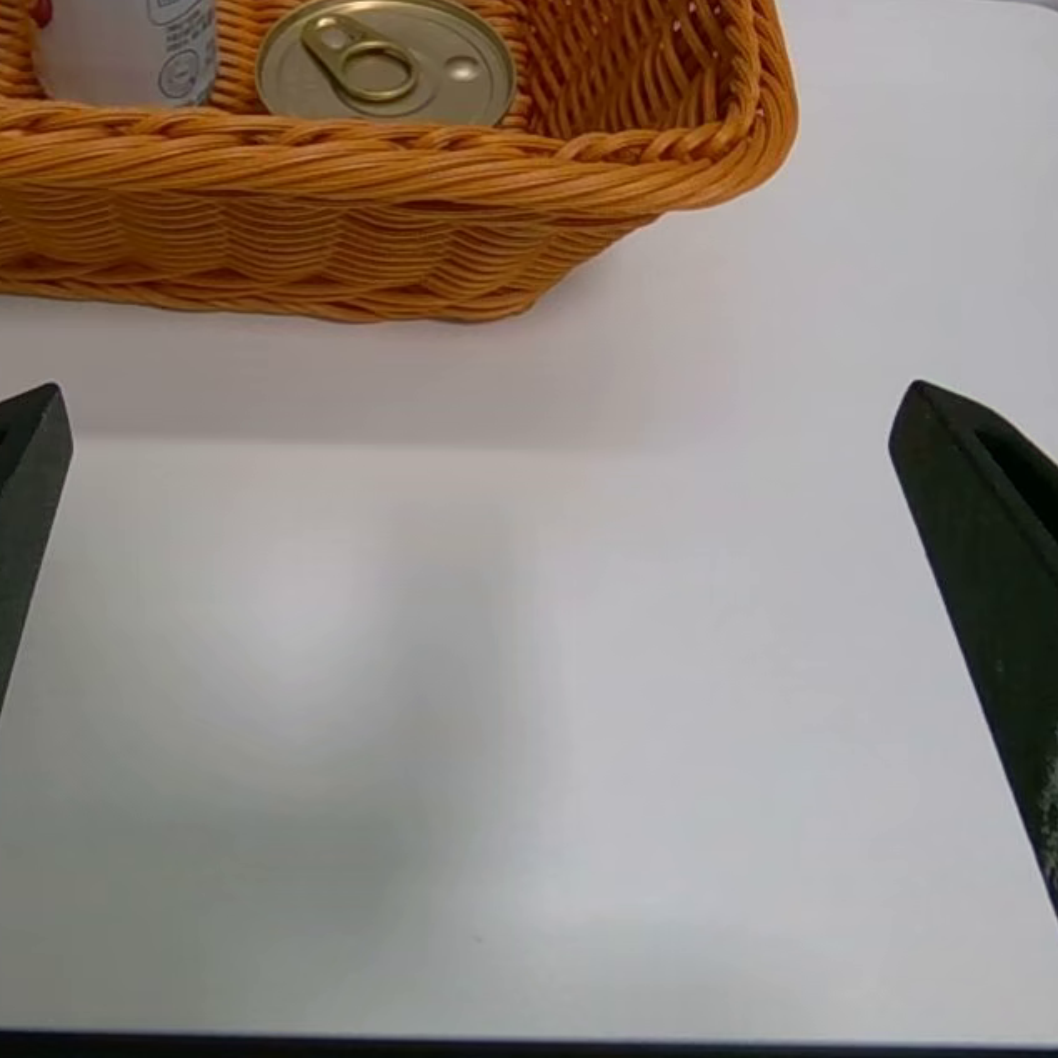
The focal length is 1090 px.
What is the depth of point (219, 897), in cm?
22.2
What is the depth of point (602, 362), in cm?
31.1
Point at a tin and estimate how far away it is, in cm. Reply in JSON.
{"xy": [379, 55], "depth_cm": 28.7}
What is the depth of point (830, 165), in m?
0.363
